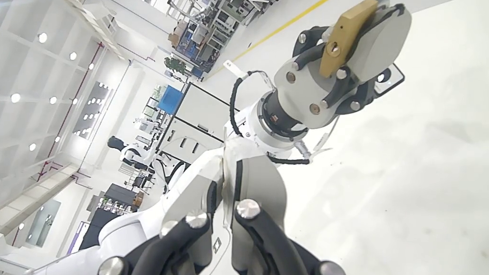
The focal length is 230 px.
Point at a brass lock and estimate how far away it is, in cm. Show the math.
Location: (342, 36)
Endpoints: (333, 28), (355, 41)
Span in pixels = sqrt((355 - 333)**2 + (41 - 28)**2) = 26 px
Actual span ~ 1.7 cm
Distance = focal length * actual span / span in pixels = 230 * 1.7 / 26 = 15.0 cm
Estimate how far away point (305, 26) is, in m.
2.557
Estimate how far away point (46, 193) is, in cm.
551.5
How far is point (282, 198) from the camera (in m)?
0.098
